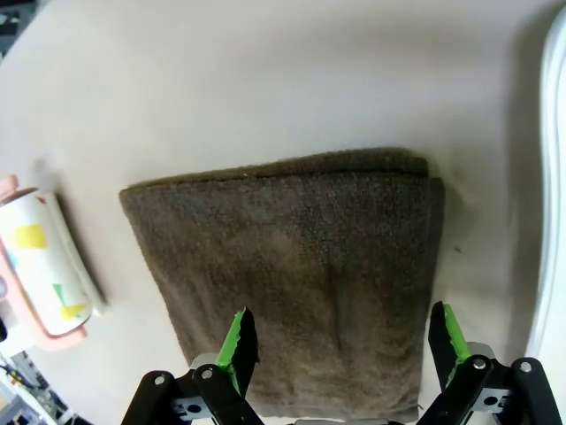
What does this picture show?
A folded brown cloth lies on a pale surface, with two black and green gripper fingers reaching in from the bottom edge.

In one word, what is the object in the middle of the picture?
Towel

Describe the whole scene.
A brown towel is folded into a rough square on an off-white tabletop, and a gripper's two black fingers with green inner pads are at the bottom. On the left is a white and pink object with yellow and green patches, and the curved edge of something white shows on the right. Some dark clutter is visible at the left corners.

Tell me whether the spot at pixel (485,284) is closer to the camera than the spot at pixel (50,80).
yep

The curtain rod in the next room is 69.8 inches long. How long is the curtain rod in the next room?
The curtain rod is 69.8 inches long.

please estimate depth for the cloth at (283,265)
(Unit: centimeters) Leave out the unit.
14.7

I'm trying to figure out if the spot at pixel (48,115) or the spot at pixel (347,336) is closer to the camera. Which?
spot at pixel (347,336)

